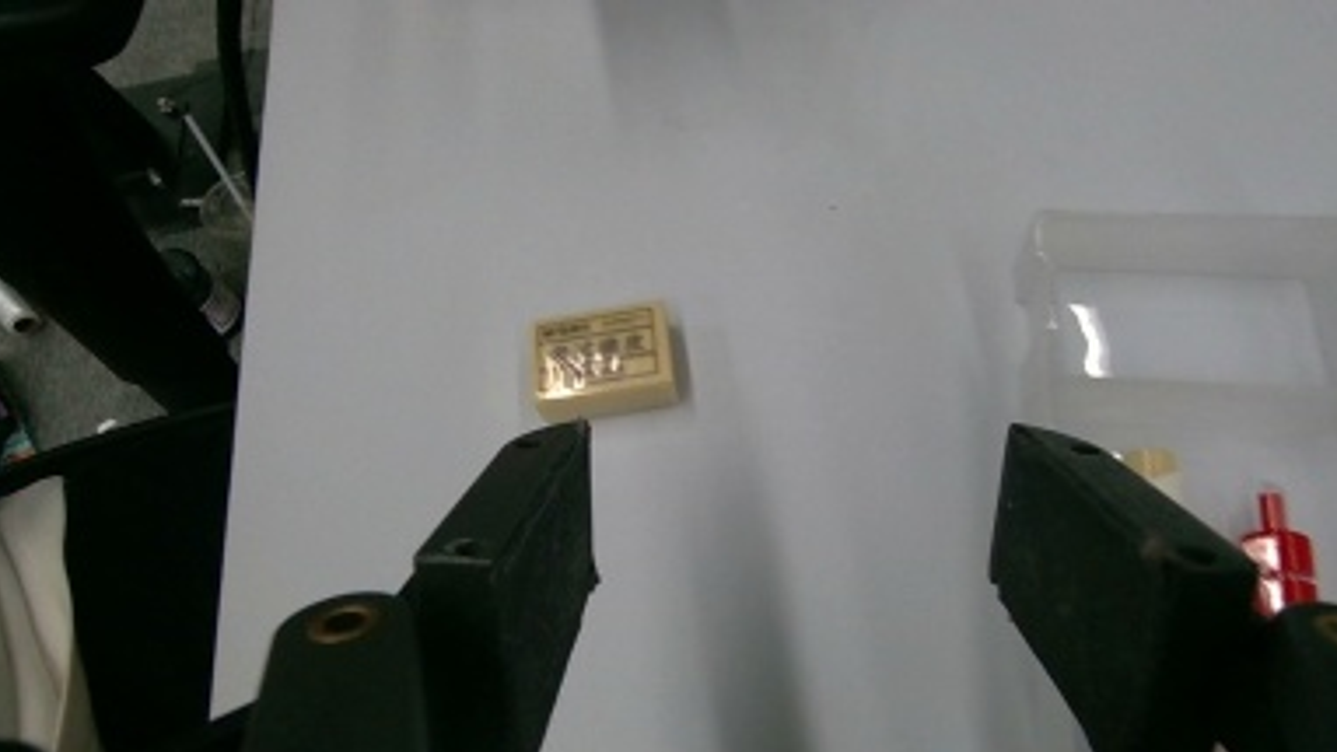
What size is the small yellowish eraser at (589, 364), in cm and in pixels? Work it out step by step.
Real size ≈ 3.2 cm
Endpoints: (532, 373), (670, 352)
Apparent size = sqrt((670 - 532)^2 + (373 - 352)^2) = 140 px
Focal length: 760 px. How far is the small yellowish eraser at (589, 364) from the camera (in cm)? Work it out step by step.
Depth = focal length * real size / apparent size = 760 * 3.2 / 140 = 17.4 cm
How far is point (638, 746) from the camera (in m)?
0.153
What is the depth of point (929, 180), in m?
0.203
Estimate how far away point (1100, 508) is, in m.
0.077
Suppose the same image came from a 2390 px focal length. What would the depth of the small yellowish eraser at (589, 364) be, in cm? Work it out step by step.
Depth = focal length * real size / apparent size = 2390 * 3.2 / 140 = 54.6 cm
